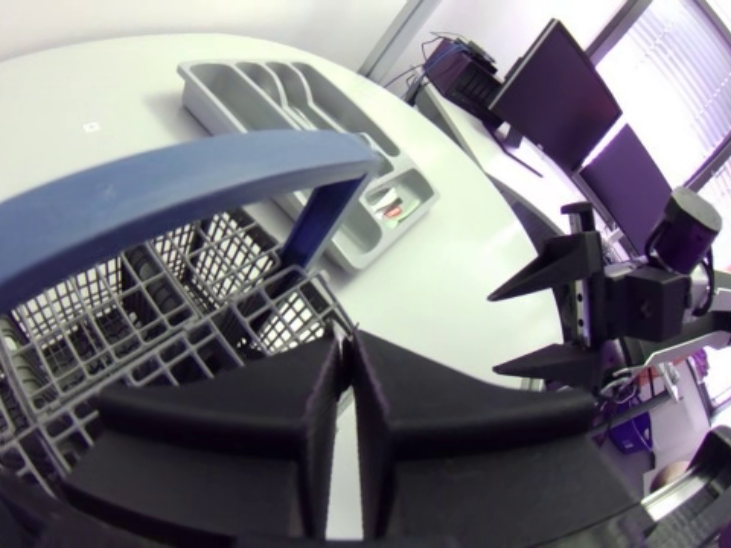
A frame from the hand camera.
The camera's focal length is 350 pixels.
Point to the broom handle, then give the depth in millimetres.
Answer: not visible
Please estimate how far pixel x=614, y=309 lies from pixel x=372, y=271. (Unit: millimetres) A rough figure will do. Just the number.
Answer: 271
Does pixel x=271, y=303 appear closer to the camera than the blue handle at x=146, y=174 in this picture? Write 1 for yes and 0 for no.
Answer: 0
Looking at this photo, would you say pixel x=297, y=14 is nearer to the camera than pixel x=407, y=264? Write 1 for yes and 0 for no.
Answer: 0
